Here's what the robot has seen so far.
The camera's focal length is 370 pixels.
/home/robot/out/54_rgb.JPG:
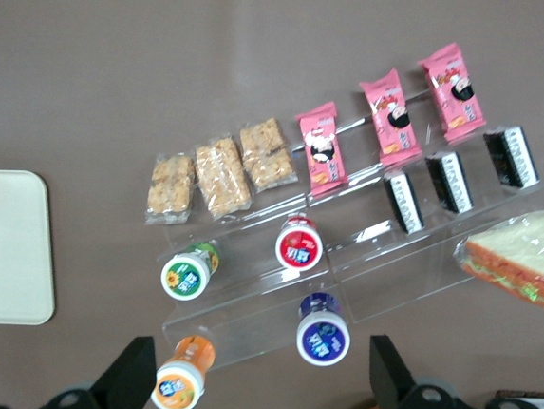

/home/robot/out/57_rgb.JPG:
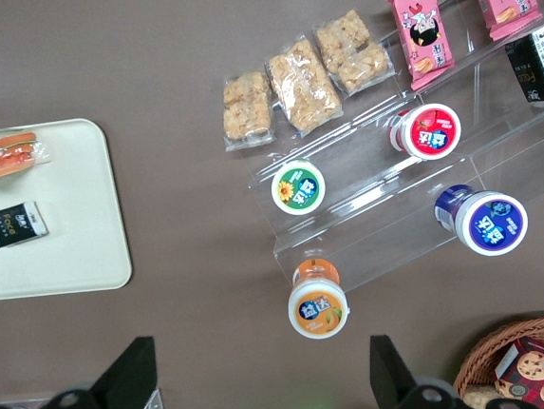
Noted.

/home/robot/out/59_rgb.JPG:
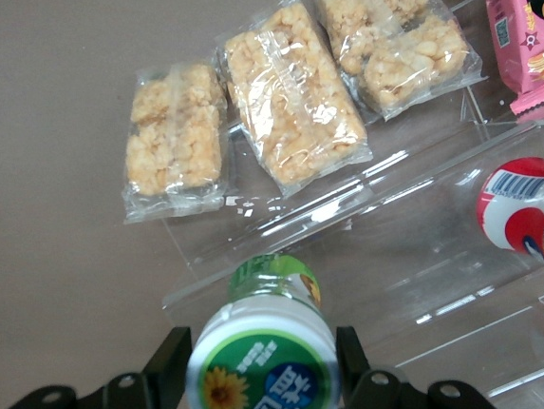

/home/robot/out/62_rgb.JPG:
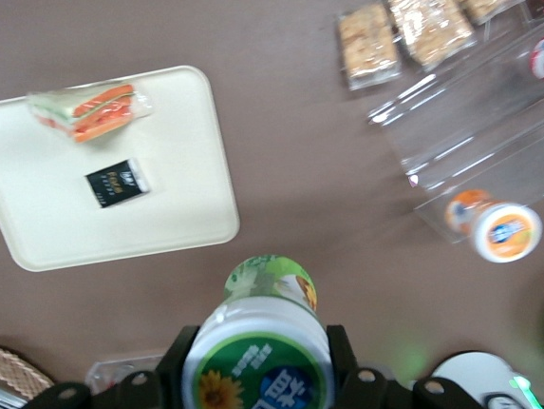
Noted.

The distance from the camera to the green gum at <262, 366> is 12.0 cm.
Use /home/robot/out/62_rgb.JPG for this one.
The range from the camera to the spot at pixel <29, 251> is 62.0 cm.
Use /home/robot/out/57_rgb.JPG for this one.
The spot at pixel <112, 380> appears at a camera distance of 10.8 cm.
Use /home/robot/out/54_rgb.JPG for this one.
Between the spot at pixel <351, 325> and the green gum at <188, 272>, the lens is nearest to the green gum at <188, 272>.
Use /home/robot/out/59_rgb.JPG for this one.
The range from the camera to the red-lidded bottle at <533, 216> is 14.6 cm.
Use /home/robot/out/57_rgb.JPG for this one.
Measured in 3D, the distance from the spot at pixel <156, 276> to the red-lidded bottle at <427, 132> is 45.6 cm.
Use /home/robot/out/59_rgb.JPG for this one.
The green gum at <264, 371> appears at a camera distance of 12.2 cm.
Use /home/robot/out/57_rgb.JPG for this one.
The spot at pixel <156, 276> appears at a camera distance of 59.4 cm.
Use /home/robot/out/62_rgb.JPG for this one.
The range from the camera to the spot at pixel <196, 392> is 12.2 cm.
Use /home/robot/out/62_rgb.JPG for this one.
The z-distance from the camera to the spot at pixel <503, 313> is 59.2 cm.
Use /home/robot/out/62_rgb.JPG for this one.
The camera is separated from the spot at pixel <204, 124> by 54.7 cm.
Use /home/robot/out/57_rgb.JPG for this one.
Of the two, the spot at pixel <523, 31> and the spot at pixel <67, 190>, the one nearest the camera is the spot at pixel <523, 31>.
